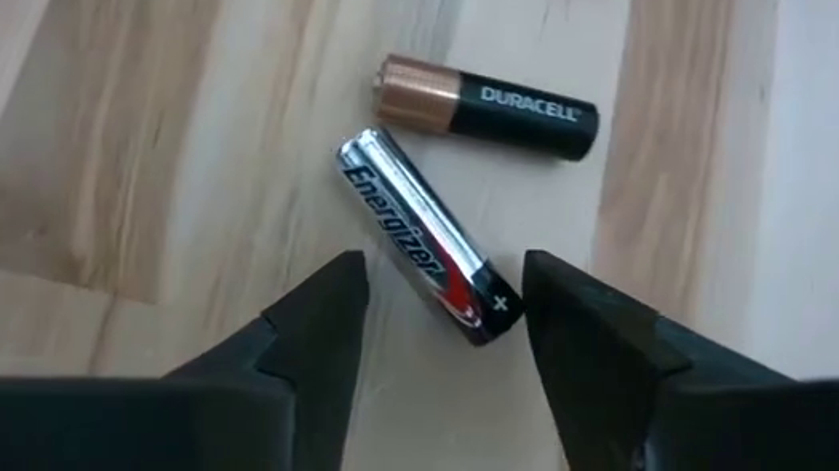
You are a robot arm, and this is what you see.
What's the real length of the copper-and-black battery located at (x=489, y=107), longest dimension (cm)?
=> ~5.0 cm
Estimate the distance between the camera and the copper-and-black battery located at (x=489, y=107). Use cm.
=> ~11.0 cm
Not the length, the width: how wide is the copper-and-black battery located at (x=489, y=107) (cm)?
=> ~1.3 cm
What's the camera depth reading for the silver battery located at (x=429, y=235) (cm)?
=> ~10.3 cm
